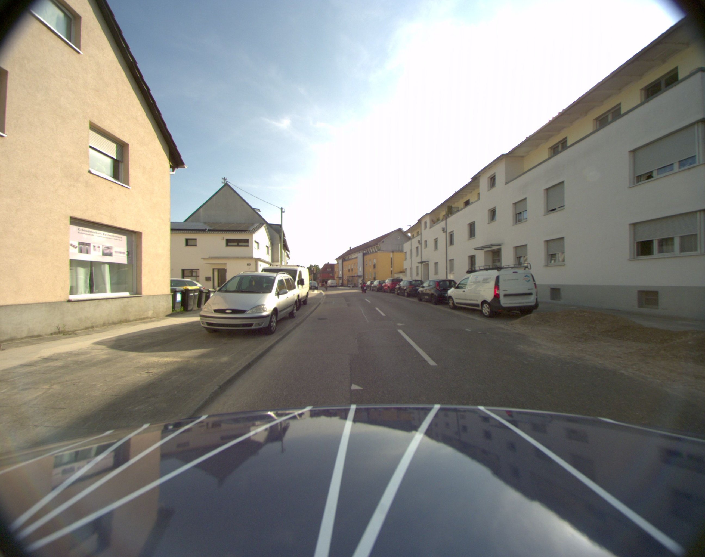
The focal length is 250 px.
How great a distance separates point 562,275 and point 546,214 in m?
3.37

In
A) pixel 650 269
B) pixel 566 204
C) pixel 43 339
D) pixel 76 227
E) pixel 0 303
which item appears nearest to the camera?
pixel 0 303

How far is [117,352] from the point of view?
5.23 m

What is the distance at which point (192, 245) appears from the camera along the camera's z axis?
21.1 metres

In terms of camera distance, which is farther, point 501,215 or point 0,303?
point 501,215

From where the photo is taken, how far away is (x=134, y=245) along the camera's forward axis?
26.8ft

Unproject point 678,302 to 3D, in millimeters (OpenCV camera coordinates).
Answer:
(10492, 695, 8000)

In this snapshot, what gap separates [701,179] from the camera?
24.4 ft

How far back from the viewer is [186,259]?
2074 cm

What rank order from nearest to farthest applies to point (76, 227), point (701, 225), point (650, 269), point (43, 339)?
point (43, 339), point (76, 227), point (701, 225), point (650, 269)

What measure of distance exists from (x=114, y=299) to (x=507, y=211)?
19.9 meters

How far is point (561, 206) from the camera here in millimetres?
12326

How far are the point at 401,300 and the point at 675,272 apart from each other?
1198cm

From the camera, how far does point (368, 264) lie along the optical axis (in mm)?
58071

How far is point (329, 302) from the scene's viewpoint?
18267 millimetres

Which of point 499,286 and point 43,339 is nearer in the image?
point 43,339

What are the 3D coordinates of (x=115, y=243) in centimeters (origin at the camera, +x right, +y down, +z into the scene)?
(-734, -116, 762)

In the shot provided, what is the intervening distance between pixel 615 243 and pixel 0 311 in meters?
18.3

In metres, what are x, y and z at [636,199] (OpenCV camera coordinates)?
(10.36, -2.99, 9.07)

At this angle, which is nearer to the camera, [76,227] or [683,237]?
[76,227]

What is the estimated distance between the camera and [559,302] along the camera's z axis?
12.4 meters

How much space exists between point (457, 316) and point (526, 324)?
116 inches

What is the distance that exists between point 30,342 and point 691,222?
18.1 m
